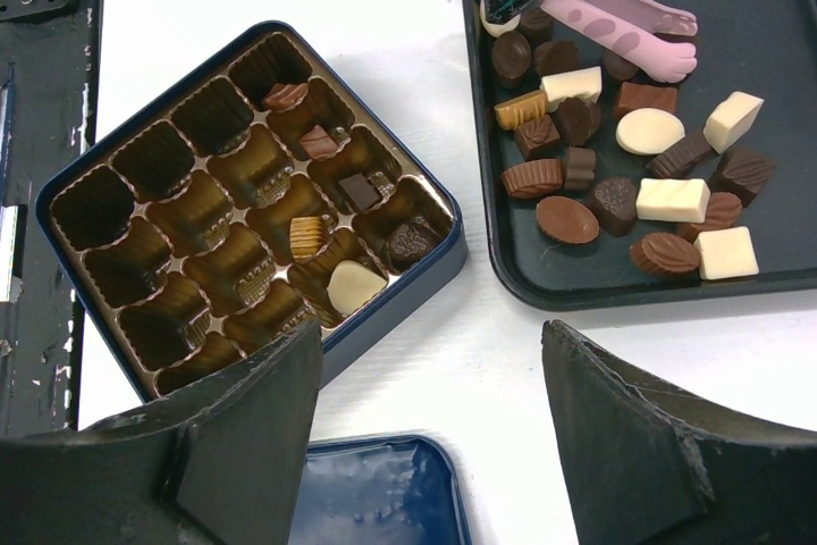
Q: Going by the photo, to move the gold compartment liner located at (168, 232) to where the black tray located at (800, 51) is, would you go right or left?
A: Right.
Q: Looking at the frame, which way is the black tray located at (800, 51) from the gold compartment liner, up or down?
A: Up.
